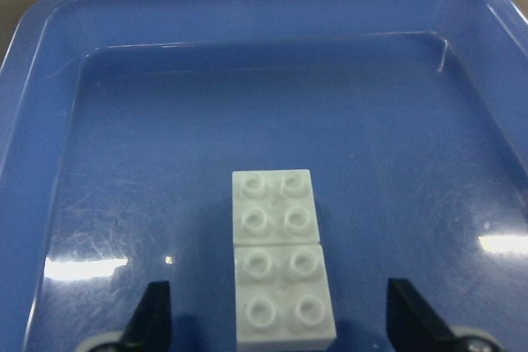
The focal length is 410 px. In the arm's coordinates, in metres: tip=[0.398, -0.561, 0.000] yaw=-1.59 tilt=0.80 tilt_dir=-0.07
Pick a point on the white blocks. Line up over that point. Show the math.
White blocks: pixel (280, 257)
Spot straight below the gripper: (277, 294)
Offset right in the picture ≈ 0.000 m
Offset up in the picture ≈ 0.006 m
Picture right, in the arm's axes = (cos(yaw), sin(yaw)) = (cos(-1.59), sin(-1.59)) = (-0.019, -1.000)
Picture up, in the arm's axes = (-sin(yaw), cos(yaw)) = (1.000, -0.019)
Move = offset right × picture right + offset up × picture up = 0.000 × (-0.019, -1.000) + 0.006 × (1.000, -0.019) = (0.006, 0.000) m
Goal = tip + move = (0.398, -0.561) + (0.006, 0.000) = (0.404, -0.561) m
Distance to move = √(0.006² + 0.000²) = 0.006 m
Lined up before the move (within 0.02 m)? 0.006 < 0.02, so yes
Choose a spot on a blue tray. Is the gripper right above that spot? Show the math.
Blue tray: pixel (42, 111)
Spot straight below the gripper: (277, 294)
Offset right in the picture ≈ -0.106 m
Offset up in the picture ≈ 0.077 m
Picture right, in the arm's axes = (cos(yaw), sin(yaw)) = (cos(-1.59), sin(-1.59)) = (-0.019, -1.000)
Picture up, in the arm's axes = (-sin(yaw), cos(yaw)) = (1.000, -0.019)
Move = offset right × picture right + offset up × picture up = -0.106 × (-0.019, -1.000) + 0.077 × (1.000, -0.019) = (0.079, 0.105) m
Goal = tip + move = (0.398, -0.561) + (0.079, 0.105) = (0.477, -0.456) m
Distance to move = √(0.079² + 0.105²) = 0.131 m
Lined up (within 0.02 m)? 0.131 ≥ 0.02, so no
